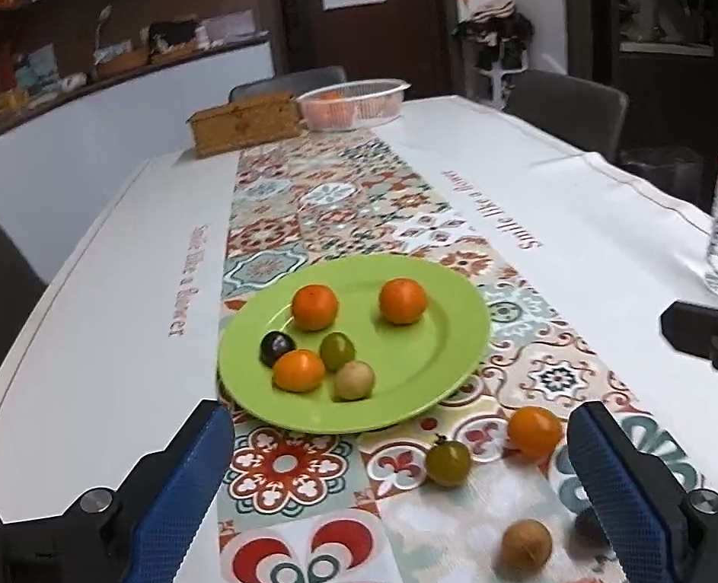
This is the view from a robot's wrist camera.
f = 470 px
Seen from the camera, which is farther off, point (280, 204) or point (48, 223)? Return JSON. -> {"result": "point (48, 223)"}
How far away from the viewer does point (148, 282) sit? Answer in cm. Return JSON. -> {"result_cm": 54.1}
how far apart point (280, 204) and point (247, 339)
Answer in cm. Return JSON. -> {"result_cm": 34.2}
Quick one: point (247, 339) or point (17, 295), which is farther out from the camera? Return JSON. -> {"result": "point (17, 295)"}
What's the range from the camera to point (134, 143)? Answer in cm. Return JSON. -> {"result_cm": 182.4}
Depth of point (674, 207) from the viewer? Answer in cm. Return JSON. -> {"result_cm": 49.7}
